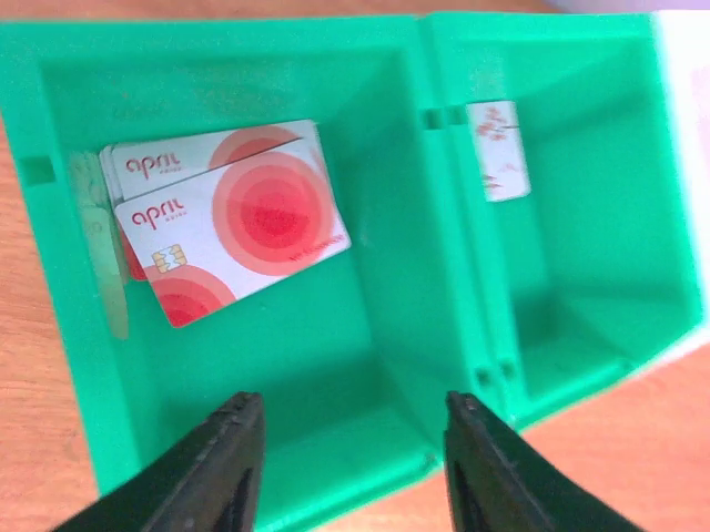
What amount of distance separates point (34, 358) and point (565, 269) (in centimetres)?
26.2

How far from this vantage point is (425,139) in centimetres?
14.3

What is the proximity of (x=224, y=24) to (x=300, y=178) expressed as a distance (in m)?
0.082

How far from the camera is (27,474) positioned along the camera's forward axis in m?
0.165

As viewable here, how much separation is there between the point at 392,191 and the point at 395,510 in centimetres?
16.6

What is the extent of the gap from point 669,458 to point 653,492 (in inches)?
1.07

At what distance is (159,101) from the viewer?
14.4cm

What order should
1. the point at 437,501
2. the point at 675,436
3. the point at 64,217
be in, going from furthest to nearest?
the point at 675,436 > the point at 437,501 > the point at 64,217

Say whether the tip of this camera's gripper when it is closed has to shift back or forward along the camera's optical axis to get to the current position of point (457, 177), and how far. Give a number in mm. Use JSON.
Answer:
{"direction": "forward", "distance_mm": 51}

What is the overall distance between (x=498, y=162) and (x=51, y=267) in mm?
220

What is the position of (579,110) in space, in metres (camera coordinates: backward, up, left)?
(-0.221, 0.078, -0.117)

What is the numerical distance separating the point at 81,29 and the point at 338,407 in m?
0.174

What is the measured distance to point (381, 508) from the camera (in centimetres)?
22.1

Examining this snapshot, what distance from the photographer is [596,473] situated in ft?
0.915

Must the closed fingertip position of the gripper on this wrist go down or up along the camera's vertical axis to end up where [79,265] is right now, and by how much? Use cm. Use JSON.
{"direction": "up", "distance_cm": 3.3}

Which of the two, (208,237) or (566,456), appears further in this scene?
(566,456)

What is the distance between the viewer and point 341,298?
211mm

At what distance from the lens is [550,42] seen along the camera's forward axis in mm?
170

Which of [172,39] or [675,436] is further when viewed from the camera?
[675,436]

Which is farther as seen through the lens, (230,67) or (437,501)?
(437,501)

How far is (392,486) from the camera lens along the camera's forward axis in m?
0.172

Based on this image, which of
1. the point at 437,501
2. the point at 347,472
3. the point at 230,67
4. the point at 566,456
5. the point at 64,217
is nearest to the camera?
the point at 64,217

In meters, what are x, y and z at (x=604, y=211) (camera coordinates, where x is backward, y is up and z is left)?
(-0.221, 0.027, -0.130)

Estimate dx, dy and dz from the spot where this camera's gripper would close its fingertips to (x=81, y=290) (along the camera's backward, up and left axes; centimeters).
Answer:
(-1.0, 2.7, 6.7)

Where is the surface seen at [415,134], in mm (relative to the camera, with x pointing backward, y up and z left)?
(-145, 43, -21)

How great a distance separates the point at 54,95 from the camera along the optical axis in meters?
0.115

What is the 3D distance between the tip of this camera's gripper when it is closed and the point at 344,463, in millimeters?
96
